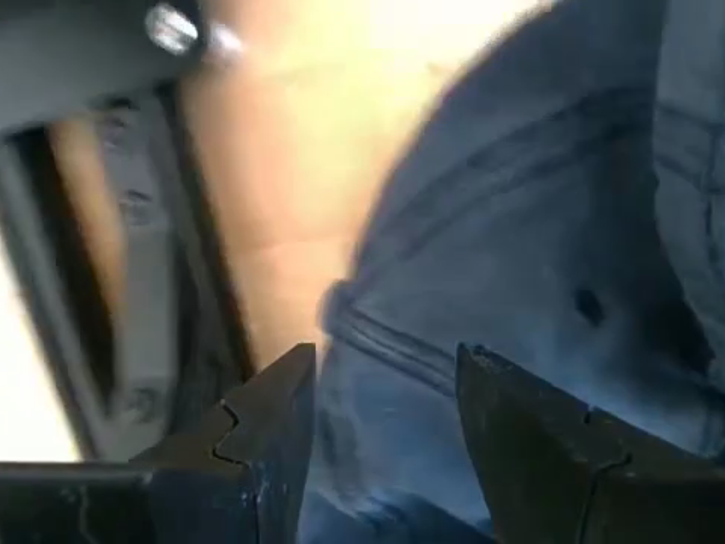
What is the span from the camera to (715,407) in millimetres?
151

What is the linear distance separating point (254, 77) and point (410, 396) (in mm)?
114

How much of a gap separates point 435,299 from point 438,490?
67mm

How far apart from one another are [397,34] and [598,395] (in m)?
0.12

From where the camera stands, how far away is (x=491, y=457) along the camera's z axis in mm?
87

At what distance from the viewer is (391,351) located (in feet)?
0.52

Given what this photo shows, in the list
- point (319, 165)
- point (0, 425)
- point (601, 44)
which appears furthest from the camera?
point (0, 425)

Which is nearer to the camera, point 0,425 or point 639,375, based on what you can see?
point 639,375

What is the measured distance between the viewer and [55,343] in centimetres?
17.2

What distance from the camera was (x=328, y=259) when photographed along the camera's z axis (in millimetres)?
163

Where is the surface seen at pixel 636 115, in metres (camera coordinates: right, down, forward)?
(0.072, -0.041, 0.135)

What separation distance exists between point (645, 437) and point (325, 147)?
0.12m

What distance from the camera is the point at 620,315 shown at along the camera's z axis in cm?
15.0

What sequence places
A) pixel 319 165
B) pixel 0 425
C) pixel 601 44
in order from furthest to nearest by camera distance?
pixel 0 425 → pixel 319 165 → pixel 601 44

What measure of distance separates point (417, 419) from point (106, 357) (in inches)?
4.56

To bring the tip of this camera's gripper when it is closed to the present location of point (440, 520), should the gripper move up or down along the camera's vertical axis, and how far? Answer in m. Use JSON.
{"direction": "down", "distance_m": 0.067}

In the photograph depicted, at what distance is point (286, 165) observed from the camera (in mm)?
158

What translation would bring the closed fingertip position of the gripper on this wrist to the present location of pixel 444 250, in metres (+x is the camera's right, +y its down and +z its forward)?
(0.023, -0.027, 0.039)

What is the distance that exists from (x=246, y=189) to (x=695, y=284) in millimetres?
135

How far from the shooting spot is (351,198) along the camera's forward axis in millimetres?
157

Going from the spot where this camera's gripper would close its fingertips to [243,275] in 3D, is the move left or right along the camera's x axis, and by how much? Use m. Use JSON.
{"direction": "left", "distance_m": 0.044}

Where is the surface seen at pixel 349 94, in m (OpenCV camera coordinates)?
(-0.004, -0.054, 0.149)

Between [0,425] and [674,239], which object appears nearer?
[674,239]

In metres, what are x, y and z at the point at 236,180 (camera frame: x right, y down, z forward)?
(-0.043, -0.031, 0.162)

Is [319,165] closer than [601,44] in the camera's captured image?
No

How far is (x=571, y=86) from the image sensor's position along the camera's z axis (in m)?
0.14

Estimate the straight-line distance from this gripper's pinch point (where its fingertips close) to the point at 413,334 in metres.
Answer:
0.05
